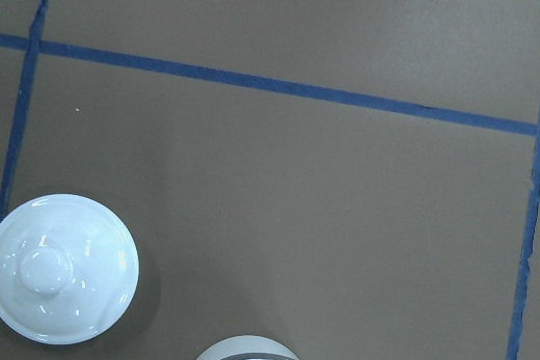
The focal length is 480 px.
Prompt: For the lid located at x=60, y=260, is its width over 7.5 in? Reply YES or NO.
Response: NO.

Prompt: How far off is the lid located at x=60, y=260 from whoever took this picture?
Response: 13 in.

